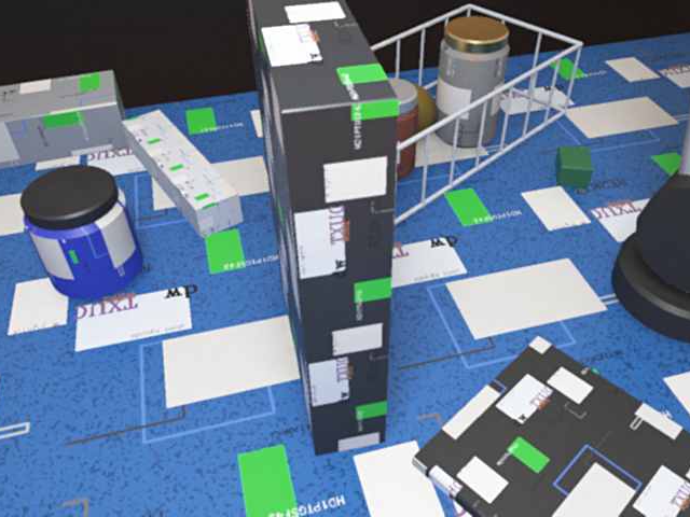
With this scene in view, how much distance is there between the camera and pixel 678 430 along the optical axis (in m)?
0.466

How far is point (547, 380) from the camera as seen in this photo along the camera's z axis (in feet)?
1.645

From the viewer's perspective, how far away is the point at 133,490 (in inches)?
17.86

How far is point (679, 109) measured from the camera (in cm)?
82.3

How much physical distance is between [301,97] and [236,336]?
0.312m

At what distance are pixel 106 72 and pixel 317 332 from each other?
0.574m

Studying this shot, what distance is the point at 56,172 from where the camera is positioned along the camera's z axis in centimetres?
57.3

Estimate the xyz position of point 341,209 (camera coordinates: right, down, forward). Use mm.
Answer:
(-2, -24, 320)

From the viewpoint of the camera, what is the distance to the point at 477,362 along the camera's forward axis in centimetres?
52.9

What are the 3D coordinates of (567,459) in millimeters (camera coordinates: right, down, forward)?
(158, 142, 451)

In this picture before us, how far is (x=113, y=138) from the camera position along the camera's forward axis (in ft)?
2.519

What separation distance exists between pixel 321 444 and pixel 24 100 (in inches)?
21.90

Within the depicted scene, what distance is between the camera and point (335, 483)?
0.454 meters

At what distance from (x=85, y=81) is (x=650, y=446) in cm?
71.6

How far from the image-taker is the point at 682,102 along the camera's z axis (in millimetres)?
835

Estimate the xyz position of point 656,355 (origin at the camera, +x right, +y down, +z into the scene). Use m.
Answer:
(0.259, 0.081, 0.530)
